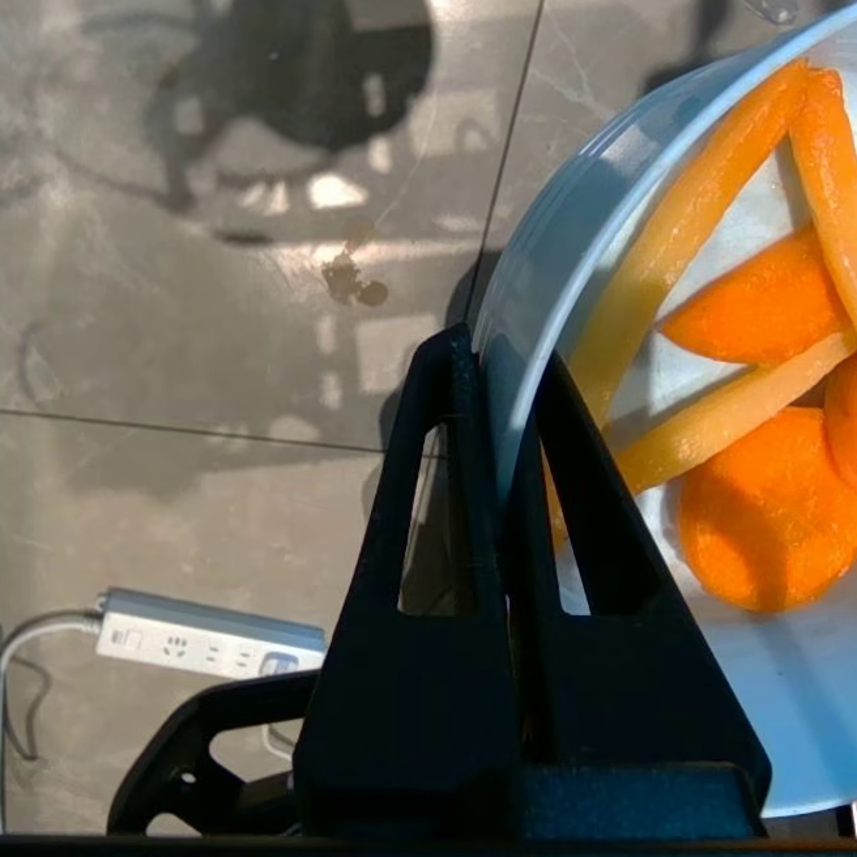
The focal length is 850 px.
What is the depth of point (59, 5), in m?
0.568
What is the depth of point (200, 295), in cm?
67.0
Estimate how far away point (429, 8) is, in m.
0.599
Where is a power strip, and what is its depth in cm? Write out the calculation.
Position in the image: (169, 632)
Endpoints: (203, 673), (214, 608)
Apparent size = √((214 - 203)² + (673 - 608)²) = 66 px
True size ≈ 6.3 cm
Depth = focal length · true size / apparent size = 850 · 6.3 / 66 = 81.1 cm
